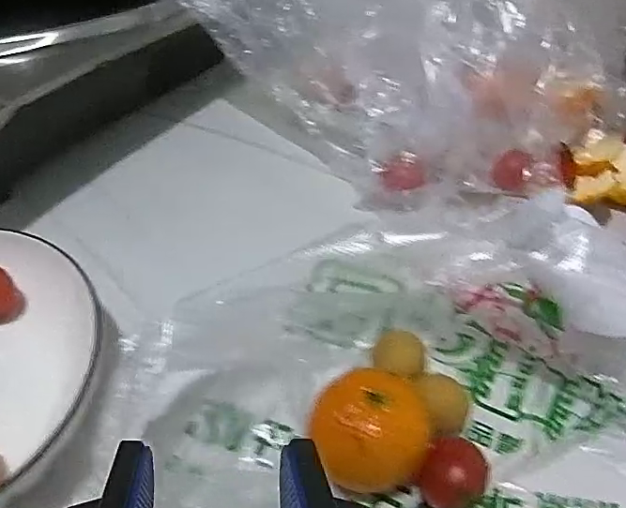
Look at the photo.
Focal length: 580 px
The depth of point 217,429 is 21.8 cm.
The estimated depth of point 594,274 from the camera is 21.3 cm.
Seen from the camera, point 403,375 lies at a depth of 22.4 cm.
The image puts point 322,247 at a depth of 24.2 cm.
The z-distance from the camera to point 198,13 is 40.3 cm.
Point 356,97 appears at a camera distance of 36.0 cm.
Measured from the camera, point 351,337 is 24.9 cm away.
